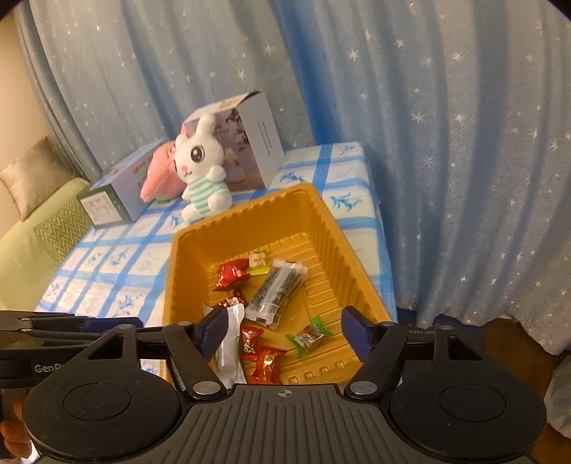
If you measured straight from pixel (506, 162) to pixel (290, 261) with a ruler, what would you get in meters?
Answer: I'd say 0.571 metres.
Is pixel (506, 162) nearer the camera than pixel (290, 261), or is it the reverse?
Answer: Pixel (290, 261) is nearer the lens.
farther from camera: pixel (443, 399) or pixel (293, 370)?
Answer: It would be pixel (293, 370).
